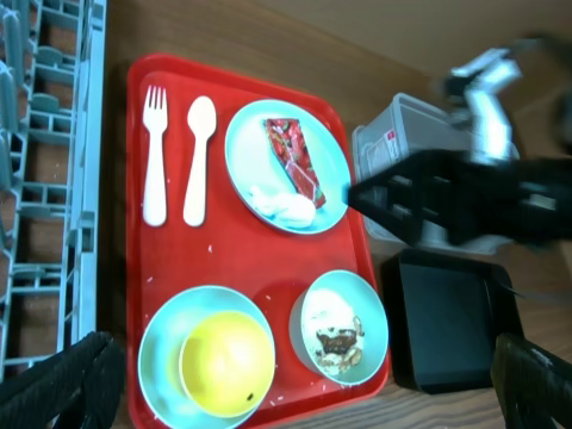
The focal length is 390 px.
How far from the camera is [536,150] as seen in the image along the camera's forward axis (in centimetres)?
90.8

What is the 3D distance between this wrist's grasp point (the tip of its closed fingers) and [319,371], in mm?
331

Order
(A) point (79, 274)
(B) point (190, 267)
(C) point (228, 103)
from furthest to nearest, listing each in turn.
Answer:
(C) point (228, 103), (B) point (190, 267), (A) point (79, 274)

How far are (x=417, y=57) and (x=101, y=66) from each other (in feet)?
2.014

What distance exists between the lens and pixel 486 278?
629 millimetres

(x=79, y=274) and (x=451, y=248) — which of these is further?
(x=451, y=248)

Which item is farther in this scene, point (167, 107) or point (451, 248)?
point (451, 248)

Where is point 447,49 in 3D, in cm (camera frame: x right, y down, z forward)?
(31.1, -31.8, 72.3)

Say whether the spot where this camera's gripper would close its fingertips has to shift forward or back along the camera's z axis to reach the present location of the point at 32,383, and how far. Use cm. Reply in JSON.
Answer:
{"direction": "back", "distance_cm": 2.5}

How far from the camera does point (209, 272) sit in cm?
40.1

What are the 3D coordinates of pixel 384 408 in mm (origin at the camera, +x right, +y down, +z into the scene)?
(117, 230, 451)

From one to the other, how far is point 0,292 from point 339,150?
15.71 inches

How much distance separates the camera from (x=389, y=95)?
2.258ft

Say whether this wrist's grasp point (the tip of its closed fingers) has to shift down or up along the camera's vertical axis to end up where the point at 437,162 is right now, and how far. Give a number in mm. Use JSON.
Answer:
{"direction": "up", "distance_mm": 69}

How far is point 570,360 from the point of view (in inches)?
27.43

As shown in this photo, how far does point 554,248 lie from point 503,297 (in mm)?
329

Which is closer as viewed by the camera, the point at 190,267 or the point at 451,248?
the point at 190,267

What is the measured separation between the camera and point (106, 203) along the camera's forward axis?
371mm

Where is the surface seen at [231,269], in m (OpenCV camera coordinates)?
(-0.057, 0.059, 0.414)

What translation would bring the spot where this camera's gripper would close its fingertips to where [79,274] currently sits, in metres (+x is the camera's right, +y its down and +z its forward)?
(-0.137, 0.005, 0.160)

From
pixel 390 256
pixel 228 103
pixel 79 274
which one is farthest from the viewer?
pixel 390 256

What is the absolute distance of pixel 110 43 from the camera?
0.438 metres

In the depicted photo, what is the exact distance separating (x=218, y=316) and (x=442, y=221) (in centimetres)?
18.3

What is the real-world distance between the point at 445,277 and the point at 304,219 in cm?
26.6

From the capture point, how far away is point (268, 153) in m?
0.491

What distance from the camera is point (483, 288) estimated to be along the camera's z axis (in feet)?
2.058

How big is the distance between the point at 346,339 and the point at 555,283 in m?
0.599
